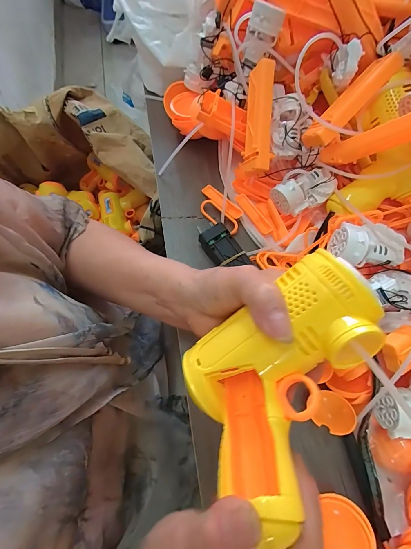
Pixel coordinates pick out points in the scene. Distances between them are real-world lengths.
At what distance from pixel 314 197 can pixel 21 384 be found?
1.036 ft

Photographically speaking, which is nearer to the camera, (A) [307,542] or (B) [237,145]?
(A) [307,542]

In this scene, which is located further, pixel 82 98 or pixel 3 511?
pixel 82 98

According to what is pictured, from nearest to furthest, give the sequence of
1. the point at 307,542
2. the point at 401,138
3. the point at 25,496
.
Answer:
1. the point at 307,542
2. the point at 25,496
3. the point at 401,138

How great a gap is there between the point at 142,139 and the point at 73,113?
13.8cm

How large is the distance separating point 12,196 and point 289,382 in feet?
0.809

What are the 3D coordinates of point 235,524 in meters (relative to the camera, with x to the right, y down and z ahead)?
(0.013, 0.110, 0.121)

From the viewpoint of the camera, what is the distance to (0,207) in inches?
7.63

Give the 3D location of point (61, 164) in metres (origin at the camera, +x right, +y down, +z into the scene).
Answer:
(-0.377, -0.288, 0.718)

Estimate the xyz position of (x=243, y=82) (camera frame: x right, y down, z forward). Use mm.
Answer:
(45, -229, 328)

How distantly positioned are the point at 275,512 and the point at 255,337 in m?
0.084

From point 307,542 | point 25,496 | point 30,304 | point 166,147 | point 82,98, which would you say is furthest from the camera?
point 82,98

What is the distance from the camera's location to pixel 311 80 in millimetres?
337

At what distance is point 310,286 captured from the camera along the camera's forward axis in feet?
0.524

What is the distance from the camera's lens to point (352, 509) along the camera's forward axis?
9.18 inches

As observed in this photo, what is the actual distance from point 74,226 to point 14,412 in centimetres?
18.1

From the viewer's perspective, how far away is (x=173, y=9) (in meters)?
0.375

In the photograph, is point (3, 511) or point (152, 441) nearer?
point (3, 511)

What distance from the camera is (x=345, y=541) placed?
220 millimetres

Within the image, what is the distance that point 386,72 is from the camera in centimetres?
27.1

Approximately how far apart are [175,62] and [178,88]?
1.10 inches

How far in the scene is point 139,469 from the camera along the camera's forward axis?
288 millimetres

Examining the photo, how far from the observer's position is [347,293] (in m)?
0.152
